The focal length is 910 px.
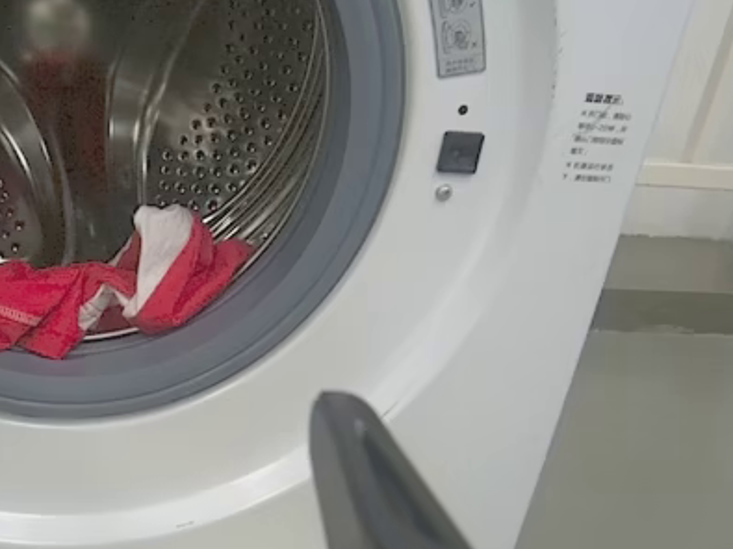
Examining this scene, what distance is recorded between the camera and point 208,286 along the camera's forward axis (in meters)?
0.561

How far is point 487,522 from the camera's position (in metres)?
0.598

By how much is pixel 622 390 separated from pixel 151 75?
0.886 m

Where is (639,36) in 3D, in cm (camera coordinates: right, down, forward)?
(12.9, -11.5, 49.8)

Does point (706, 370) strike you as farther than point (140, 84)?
Yes

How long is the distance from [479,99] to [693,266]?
1318 mm

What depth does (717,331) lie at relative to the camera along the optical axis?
167.2 centimetres

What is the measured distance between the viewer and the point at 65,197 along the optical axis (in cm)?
79.8

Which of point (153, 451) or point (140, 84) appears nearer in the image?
point (153, 451)

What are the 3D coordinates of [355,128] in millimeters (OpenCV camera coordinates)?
(-7, -74, 487)

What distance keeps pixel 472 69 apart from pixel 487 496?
26.2 cm

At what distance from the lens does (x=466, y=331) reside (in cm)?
53.5

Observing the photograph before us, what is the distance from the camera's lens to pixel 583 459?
1192 millimetres

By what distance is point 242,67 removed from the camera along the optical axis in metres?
0.802

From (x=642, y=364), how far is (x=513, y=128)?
3.472 ft

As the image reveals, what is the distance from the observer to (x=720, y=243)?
6.099 ft

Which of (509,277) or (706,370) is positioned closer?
(509,277)
